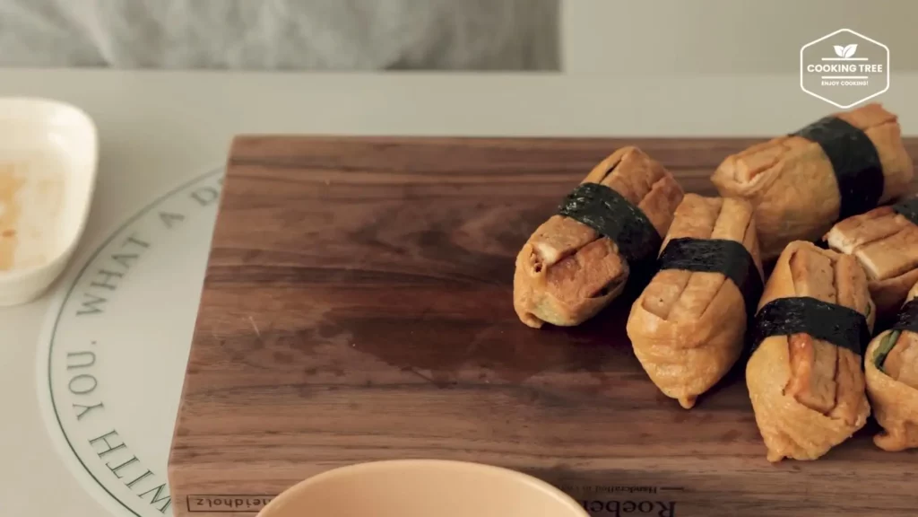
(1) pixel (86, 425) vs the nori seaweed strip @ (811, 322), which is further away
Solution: pixel (86, 425)
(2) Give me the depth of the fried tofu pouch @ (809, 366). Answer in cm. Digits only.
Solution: 52.5
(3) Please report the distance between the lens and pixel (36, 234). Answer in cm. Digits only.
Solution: 71.5
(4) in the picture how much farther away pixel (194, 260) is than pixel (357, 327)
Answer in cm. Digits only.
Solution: 12.1
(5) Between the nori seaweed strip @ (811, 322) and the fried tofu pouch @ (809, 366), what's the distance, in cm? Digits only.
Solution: 2.1
